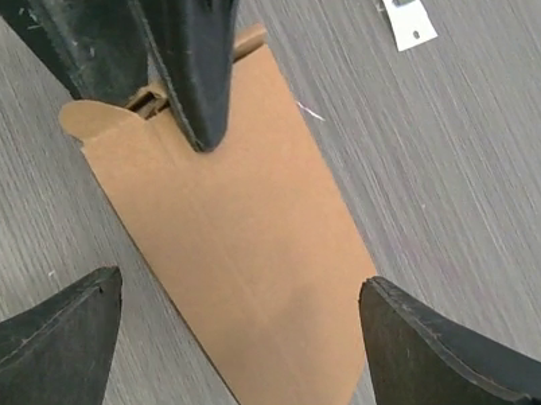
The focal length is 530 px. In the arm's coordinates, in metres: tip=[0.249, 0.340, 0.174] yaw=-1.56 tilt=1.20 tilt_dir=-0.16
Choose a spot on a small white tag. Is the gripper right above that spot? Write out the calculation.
Small white tag: at (409, 18)
Going straight down, the gripper lands at: (233, 285)
Error right in the image: about 0.210 m
Error up in the image: about 0.256 m
Image right, in the arm's axes = (cos(yaw), sin(yaw)) = (cos(-1.56), sin(-1.56)) = (0.011, -1.000)
Image up, in the arm's axes = (-sin(yaw), cos(yaw)) = (1.000, 0.011)
Move = error right * image right + error up * image up = 0.210 * (0.011, -1.000) + 0.256 * (1.000, 0.011) = (0.258, -0.207) m
Goal = tip + move = (0.249, 0.340) + (0.258, -0.207) = (0.507, 0.133) m
Length of the move = sqrt(0.258^2 + (-0.207)^2) = 0.331 m
Lined up (within 0.02 m)? 0.331 >= 0.02, so no
